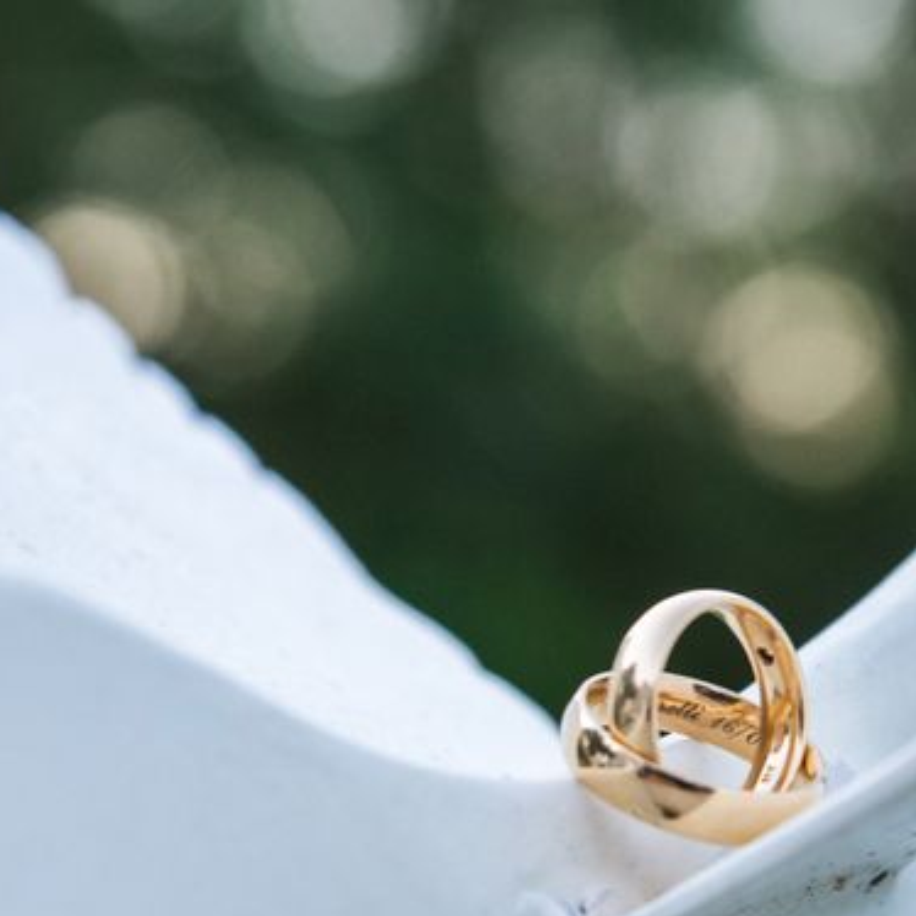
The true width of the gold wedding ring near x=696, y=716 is two centimetres.
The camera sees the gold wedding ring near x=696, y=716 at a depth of thirty centimetres.
